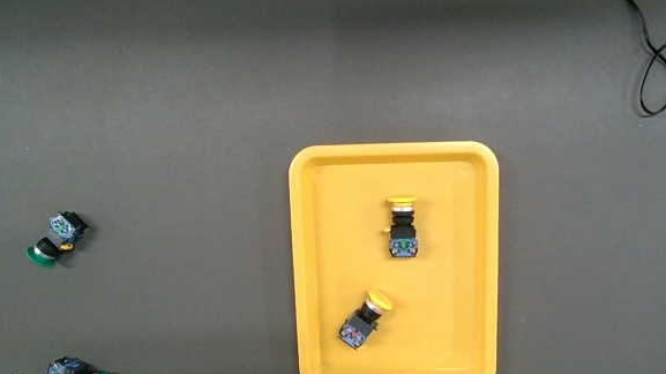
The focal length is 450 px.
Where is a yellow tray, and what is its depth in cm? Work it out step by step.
Pixel: (434, 345)
Endpoints: (294, 268), (496, 268)
Size in pixels = 496 - 294 = 202 px
Actual size ≈ 26.2 cm
Depth = focal length × actual size / size in pixels = 450 × 26.2 / 202 = 58.4 cm
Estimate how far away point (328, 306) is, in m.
0.622
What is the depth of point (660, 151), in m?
0.561
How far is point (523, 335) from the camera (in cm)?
60.9
